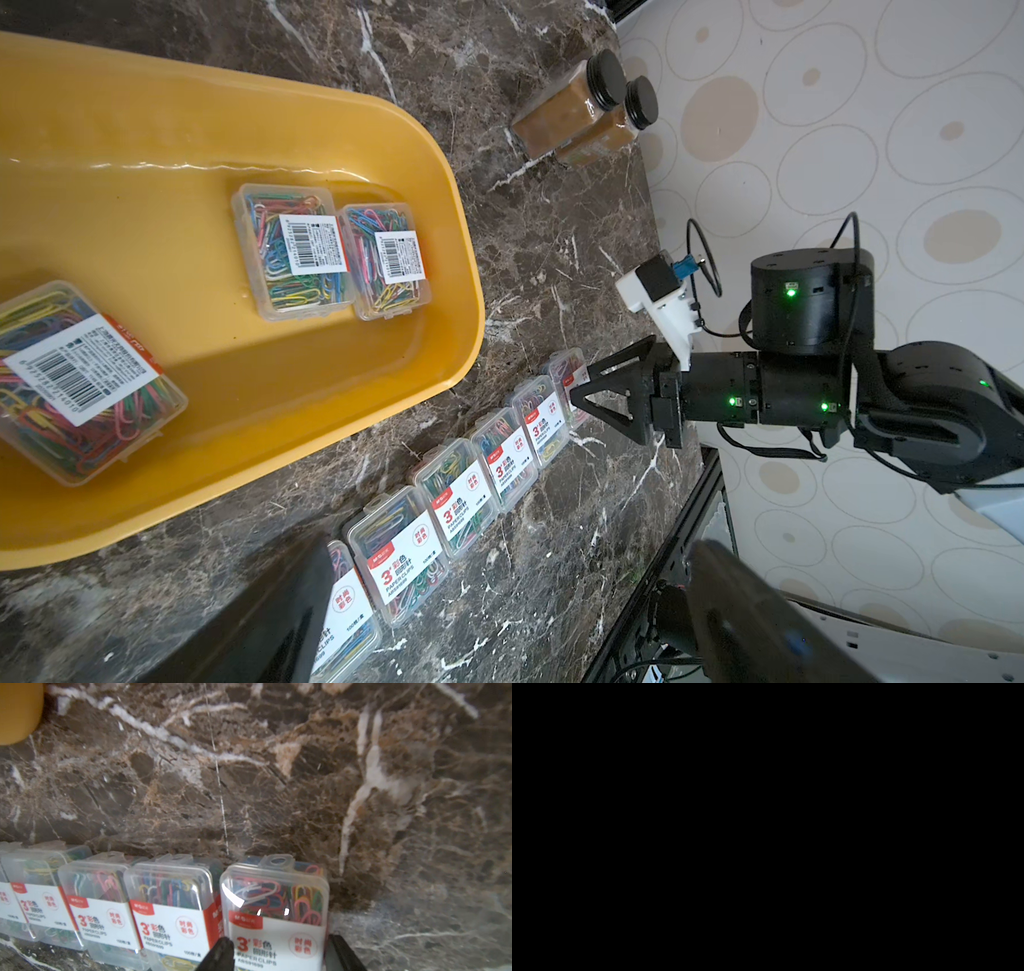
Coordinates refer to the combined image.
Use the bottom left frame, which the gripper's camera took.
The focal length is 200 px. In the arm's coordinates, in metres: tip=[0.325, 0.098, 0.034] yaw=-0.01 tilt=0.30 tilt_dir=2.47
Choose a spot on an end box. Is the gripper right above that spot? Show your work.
End box: pixel (275, 918)
Spot straight below the gripper: (281, 946)
Gap right in the picture: about -0.002 m
Gap up in the picture: about 0.015 m
Picture right, in the arm's axes = (cos(yaw), sin(yaw)) = (cos(-0.01), sin(-0.01)) = (1.000, -0.010)
Picture up, in the arm's axes = (-sin(yaw), cos(yaw)) = (0.010, 1.000)
Move = gap right * picture right + gap up * picture up = -0.002 * (1.000, -0.010) + 0.015 * (0.010, 1.000) = (-0.002, 0.015) m
New position = tip + move = (0.325, 0.098) + (-0.002, 0.015) = (0.323, 0.113) m
Length of the move = sqrt((-0.002)^2 + 0.015^2) = 0.015 m
Lined up (within 0.02 m)? 0.015 < 0.02, so yes
